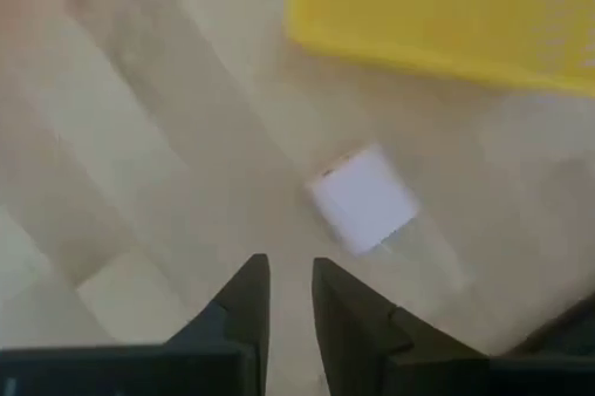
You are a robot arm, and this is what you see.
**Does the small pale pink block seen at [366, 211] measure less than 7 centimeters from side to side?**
yes

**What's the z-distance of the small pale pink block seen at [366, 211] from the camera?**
approximately 19.4 centimeters

